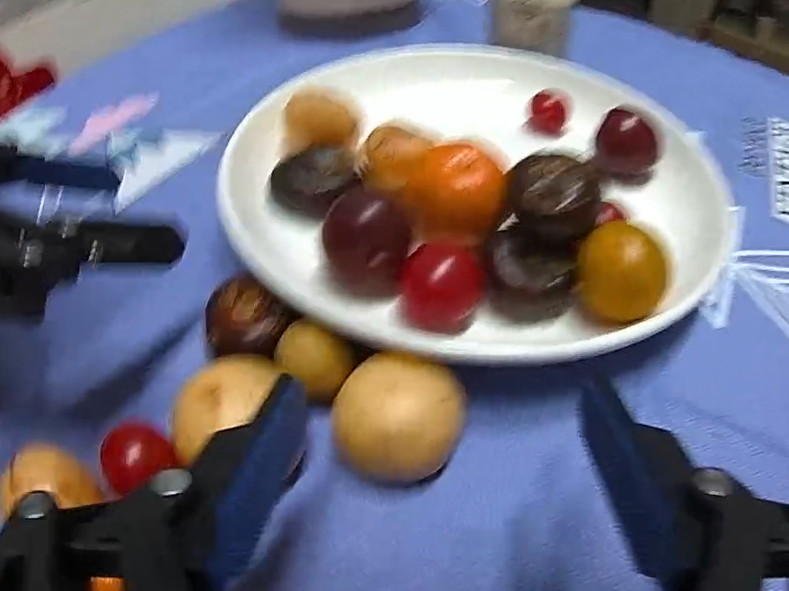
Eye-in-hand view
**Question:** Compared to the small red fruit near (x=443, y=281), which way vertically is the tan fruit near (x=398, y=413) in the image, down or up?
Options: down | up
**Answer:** down

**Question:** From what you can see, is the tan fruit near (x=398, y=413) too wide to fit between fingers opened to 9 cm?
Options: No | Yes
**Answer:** No

